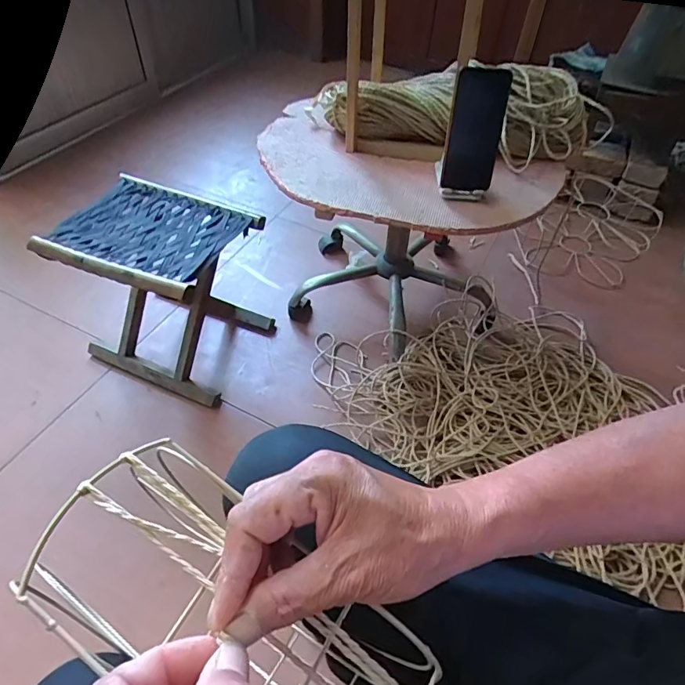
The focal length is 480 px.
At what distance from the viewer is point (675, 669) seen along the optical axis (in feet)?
0.996

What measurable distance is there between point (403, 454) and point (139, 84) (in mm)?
1480

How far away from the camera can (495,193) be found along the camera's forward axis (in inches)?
29.08

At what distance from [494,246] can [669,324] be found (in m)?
0.461

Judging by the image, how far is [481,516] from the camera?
26.9cm

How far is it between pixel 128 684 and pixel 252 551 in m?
0.070

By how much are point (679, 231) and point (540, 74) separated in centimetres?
97.0

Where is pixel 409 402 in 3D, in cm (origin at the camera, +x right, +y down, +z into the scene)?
(12.9, 11.6, 92.0)

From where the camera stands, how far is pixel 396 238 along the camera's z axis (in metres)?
1.067

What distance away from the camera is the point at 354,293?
1132mm

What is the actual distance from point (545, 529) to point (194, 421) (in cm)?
74.8

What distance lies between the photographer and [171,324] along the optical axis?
1097 millimetres

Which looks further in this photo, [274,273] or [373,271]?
[274,273]

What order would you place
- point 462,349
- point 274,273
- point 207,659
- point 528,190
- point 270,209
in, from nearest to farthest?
point 207,659, point 528,190, point 462,349, point 274,273, point 270,209

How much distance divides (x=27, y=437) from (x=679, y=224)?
171.1cm

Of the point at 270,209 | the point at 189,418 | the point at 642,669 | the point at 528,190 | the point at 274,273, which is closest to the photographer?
the point at 642,669

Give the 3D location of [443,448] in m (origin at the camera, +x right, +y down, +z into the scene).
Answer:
(0.185, 0.195, 0.875)

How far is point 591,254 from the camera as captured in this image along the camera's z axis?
1288mm

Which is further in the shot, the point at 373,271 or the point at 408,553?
the point at 373,271

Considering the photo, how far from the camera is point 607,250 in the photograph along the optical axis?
1293mm

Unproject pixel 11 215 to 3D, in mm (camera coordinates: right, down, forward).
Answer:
(-854, -327, 1231)

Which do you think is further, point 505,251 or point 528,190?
point 505,251

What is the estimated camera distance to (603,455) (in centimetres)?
30.8
